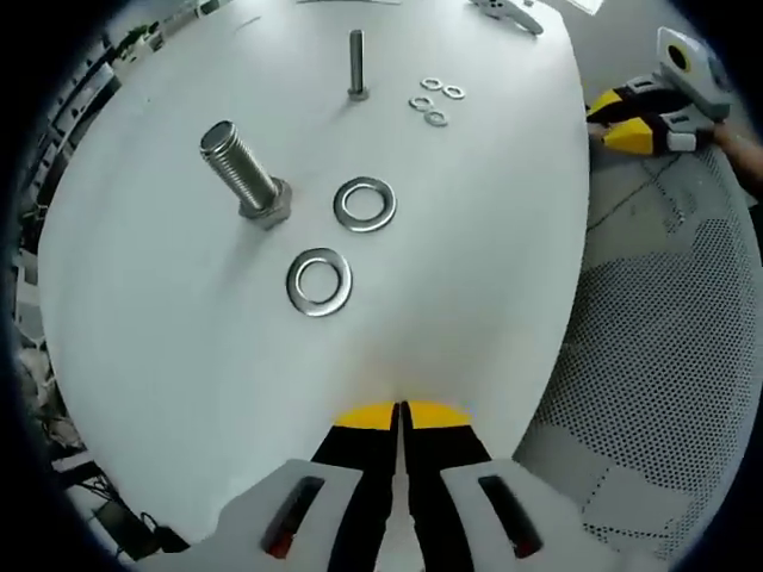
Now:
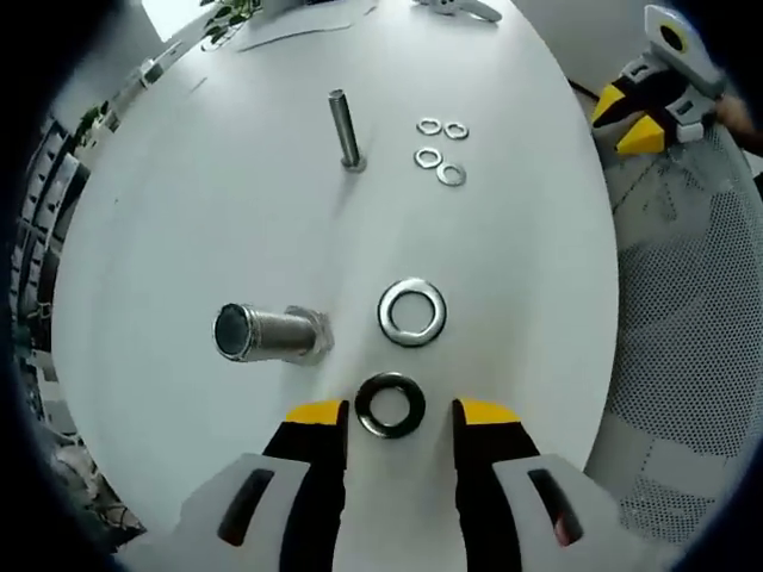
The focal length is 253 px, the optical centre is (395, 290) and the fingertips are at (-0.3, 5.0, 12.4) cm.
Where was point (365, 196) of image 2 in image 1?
[358, 116]
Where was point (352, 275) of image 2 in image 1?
[325, 167]
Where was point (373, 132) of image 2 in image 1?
[382, 78]
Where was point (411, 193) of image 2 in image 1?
[397, 123]
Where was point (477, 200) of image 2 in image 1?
[456, 144]
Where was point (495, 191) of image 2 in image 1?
[473, 139]
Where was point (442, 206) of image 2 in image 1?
[421, 137]
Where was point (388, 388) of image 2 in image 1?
[321, 261]
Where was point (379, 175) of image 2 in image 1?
[375, 106]
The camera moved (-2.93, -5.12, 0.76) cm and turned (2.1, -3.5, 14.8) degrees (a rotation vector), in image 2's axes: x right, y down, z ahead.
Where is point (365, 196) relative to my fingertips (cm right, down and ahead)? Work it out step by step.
In image 1: (358, 116)
Lens distortion: too large to triangulate
Estimated depth ~ 14.8 cm
Right of the camera ~ -1.8 cm
Down from the camera ~ -5.8 cm
From the fingertips = (right, down, depth) - fingertips = (-1.8, -5.8, 14.8) - (-0.3, 5.0, 12.4) = (-1.5, -10.8, 2.4) cm
Would closing now pinch that exact spot? no
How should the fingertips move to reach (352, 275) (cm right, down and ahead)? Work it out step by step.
In image 1: (325, 167)
Lens distortion: too large to triangulate
Estimated depth ~ 13.8 cm
Right of the camera = (x - centre x) * depth / focal length = (352 - 395) * 13.8 / 253 = -2.3 cm
Down from the camera = (y - centre y) * depth / focal length = (275 - 290) * 13.8 / 253 = -0.8 cm
From the fingertips = (right, down, depth) - fingertips = (-2.3, -0.8, 13.8) - (-0.3, 5.0, 12.4) = (-2.0, -5.8, 1.4) cm
Would closing now pinch that exact spot? no
